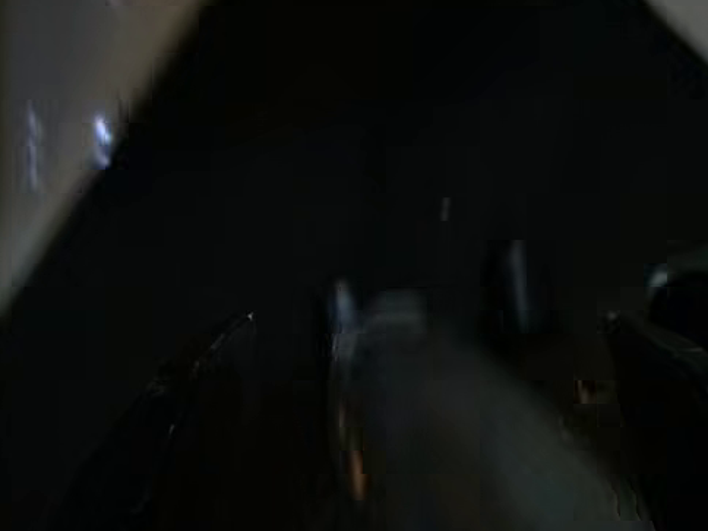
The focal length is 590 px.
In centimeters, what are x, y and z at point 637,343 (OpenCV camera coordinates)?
(4.8, 1.3, 9.8)

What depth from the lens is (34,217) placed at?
54.2 centimetres

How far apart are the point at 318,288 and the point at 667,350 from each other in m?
0.519

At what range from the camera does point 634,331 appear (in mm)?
101

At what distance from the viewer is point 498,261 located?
0.661m

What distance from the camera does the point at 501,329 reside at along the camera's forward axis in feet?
2.176

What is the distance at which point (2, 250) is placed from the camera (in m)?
0.534

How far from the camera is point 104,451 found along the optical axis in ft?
0.244

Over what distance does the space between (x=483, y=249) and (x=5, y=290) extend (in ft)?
1.544

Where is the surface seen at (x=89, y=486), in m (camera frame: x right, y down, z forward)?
(-0.030, 0.025, 0.068)

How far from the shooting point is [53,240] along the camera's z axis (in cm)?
54.5

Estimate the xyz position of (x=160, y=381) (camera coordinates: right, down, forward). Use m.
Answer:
(-0.027, 0.016, 0.085)

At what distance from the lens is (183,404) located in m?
0.079

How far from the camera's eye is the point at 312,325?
1.964 ft
